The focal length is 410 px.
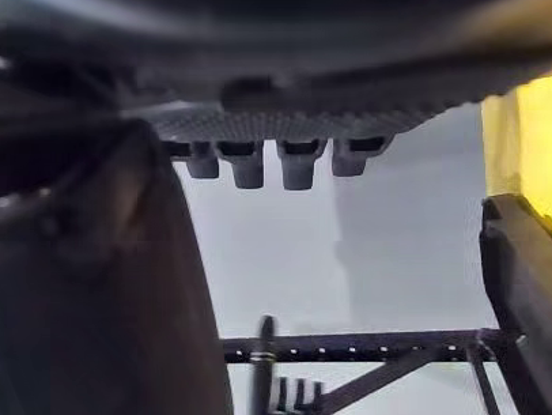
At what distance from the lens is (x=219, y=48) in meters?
0.053

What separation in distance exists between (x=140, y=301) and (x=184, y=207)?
0.026m

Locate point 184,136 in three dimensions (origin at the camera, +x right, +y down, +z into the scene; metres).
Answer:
(-0.019, -0.014, 0.082)

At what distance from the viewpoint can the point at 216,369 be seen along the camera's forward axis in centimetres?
7.2

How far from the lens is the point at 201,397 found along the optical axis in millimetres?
60

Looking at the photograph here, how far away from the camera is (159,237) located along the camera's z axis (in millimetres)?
59

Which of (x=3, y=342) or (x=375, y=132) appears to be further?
(x=375, y=132)

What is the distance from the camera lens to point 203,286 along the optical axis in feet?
0.236

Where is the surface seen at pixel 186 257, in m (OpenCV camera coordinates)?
(-0.014, 0.008, 0.065)

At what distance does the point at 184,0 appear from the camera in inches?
1.95

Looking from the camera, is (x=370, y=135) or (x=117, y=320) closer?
(x=117, y=320)

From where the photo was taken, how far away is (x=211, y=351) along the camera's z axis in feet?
0.226

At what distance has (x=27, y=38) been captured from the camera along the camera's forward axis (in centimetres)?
5.1

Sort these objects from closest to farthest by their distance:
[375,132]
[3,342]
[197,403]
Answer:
[3,342]
[197,403]
[375,132]

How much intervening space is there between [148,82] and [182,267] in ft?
0.090

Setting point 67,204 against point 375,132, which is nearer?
point 67,204

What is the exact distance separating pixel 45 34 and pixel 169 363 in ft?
0.147

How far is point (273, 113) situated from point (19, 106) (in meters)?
0.036

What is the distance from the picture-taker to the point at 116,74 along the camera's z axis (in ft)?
0.181

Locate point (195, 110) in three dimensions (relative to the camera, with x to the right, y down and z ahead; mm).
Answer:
(-13, -15, 63)

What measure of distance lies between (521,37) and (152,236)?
0.180 ft

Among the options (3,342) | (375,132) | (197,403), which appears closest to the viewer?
(3,342)
